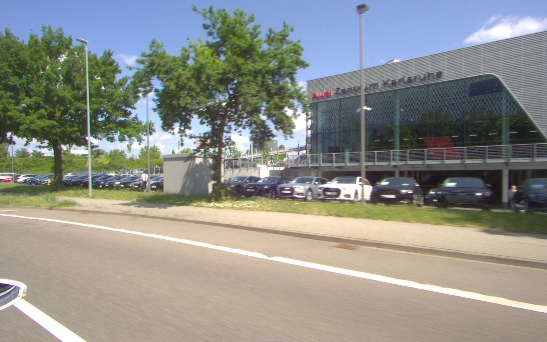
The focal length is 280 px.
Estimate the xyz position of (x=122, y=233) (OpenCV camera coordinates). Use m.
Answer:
(-4.20, 1.52, 7.78)

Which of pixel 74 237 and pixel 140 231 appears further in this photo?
pixel 140 231

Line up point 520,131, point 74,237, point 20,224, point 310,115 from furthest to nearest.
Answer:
point 520,131, point 310,115, point 20,224, point 74,237

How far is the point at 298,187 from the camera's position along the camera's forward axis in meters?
14.8

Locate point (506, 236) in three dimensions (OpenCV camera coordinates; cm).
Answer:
(537, 133, 644)

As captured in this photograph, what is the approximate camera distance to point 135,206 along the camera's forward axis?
13.7 metres

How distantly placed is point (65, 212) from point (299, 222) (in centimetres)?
1110

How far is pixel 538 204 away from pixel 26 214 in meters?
19.7

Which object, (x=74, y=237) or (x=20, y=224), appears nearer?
(x=74, y=237)

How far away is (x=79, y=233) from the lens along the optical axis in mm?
7770

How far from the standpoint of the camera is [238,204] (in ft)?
41.4

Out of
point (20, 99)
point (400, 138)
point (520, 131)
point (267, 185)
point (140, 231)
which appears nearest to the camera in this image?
point (140, 231)

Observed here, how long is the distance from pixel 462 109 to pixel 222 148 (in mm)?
85947

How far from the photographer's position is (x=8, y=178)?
1724 inches

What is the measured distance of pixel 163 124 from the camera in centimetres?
1282

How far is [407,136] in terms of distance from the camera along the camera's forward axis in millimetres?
41066

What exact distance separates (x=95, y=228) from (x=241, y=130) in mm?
8331

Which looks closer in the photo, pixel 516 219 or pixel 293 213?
pixel 516 219

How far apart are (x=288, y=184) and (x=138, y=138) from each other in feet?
55.5

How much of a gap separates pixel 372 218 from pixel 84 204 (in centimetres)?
1473

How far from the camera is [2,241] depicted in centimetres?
672

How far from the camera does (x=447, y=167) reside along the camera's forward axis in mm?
24405

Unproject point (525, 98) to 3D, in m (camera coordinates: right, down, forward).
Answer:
(19.21, -5.67, 21.32)
